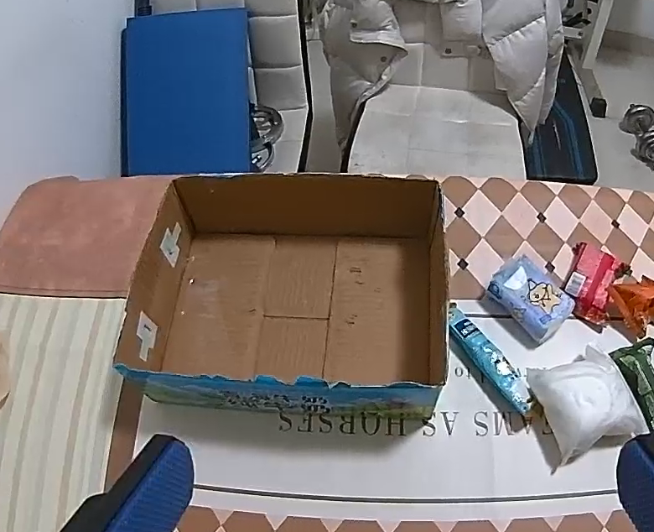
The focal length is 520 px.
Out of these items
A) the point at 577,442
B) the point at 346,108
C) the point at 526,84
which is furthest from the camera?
the point at 346,108

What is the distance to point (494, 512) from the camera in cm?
45.4

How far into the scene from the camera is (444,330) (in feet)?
1.510

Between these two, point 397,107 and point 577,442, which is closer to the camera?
point 577,442

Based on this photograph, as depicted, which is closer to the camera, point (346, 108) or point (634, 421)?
point (634, 421)

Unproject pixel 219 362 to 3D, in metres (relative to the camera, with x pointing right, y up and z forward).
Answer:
(-0.126, -0.109, 0.572)

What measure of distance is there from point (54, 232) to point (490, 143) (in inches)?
37.04

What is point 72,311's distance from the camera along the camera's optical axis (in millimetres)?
636

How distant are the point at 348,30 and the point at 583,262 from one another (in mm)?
851

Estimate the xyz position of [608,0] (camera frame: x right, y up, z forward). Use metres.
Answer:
(1.072, 1.085, 1.608)

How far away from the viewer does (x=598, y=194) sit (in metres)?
0.668

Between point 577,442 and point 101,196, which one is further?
point 101,196

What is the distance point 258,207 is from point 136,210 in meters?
0.222

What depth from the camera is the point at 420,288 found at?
23.66 inches

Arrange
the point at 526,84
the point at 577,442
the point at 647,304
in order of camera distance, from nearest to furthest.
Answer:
the point at 577,442
the point at 647,304
the point at 526,84

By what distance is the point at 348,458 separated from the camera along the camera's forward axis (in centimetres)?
50.5

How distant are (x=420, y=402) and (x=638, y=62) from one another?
2.302m

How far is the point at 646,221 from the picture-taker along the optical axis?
633 mm

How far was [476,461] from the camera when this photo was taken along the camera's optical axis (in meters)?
0.487

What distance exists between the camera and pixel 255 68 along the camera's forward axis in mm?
1180

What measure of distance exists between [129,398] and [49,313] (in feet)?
0.626

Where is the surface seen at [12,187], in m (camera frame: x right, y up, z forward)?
(-0.541, 0.134, 0.745)

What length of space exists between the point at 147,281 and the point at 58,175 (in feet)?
1.613
